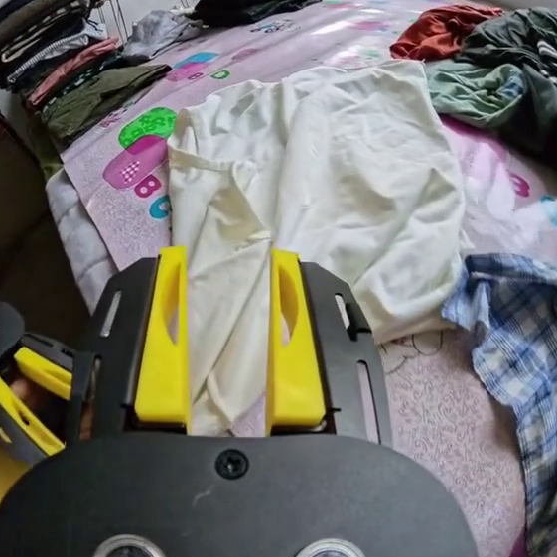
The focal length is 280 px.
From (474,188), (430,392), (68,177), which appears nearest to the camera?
(430,392)

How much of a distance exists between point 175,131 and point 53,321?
4.388 ft

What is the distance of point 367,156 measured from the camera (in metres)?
0.30

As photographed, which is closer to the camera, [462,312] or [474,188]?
[462,312]

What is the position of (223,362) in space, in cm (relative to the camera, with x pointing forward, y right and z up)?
(19.5, -3.8, -6.1)

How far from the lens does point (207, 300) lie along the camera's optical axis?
231 millimetres

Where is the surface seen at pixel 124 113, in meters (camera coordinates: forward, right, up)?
(0.503, -0.345, 0.380)

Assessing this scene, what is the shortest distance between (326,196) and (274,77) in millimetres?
337

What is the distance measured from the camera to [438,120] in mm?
304

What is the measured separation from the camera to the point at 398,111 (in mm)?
337

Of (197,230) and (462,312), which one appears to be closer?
(462,312)

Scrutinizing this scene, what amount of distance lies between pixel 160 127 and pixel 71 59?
59.2cm

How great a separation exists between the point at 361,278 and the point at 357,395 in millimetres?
153

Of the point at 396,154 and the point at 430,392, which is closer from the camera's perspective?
the point at 430,392

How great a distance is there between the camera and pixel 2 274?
1.37 metres

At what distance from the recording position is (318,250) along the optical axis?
24.5 cm

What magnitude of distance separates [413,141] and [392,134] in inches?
1.12

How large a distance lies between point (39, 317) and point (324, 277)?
1.70 meters

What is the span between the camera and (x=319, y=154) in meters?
0.31

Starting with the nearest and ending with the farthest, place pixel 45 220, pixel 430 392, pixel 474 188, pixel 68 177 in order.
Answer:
pixel 430 392
pixel 474 188
pixel 68 177
pixel 45 220

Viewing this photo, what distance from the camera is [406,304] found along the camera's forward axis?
0.620 feet

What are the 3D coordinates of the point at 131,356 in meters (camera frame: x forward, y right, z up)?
(0.067, -0.039, -0.022)

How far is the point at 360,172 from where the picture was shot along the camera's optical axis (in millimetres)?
284
